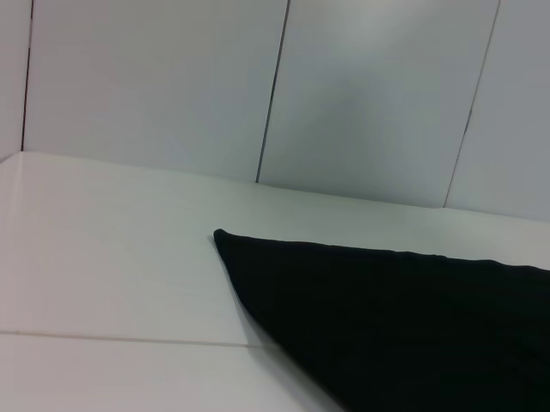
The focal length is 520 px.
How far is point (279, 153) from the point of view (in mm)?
946

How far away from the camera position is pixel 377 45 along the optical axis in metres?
0.923

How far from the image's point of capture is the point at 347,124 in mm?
953

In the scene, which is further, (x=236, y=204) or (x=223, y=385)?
(x=236, y=204)

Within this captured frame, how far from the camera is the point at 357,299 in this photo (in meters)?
0.495

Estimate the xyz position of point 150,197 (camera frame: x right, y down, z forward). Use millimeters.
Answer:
(-165, -16, 729)

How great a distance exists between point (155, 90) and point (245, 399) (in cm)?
66.3

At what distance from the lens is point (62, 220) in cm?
57.4

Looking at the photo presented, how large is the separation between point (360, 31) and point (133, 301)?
678 millimetres

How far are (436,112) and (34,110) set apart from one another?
698 mm

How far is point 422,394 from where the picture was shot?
14.02 inches

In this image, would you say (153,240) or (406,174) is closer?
(153,240)

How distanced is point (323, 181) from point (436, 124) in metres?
0.236

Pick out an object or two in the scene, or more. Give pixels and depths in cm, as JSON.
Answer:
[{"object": "table", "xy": [102, 274], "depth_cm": 45.8}, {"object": "pale panelled wall", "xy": [361, 95], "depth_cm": 94.3}]

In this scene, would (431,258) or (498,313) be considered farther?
(431,258)

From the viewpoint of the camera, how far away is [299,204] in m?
0.853

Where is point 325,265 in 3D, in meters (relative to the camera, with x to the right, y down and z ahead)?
(0.061, 0.062, 0.570)

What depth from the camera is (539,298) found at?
593 millimetres
